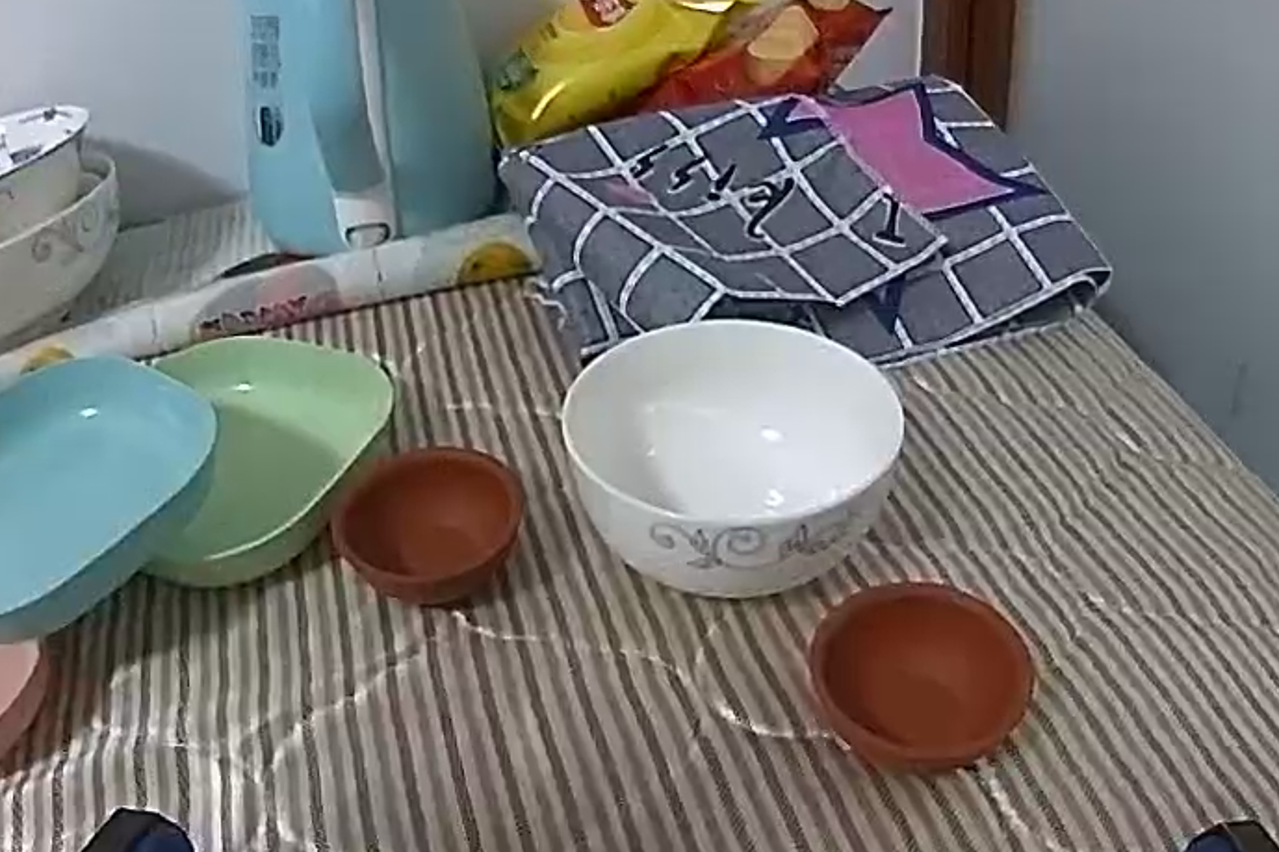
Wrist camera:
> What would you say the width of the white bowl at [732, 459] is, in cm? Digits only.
11.9
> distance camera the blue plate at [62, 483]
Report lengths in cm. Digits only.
42.1
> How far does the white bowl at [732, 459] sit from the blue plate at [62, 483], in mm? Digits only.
277
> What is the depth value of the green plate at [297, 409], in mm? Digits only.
510
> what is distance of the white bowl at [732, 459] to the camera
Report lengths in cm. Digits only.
45.5
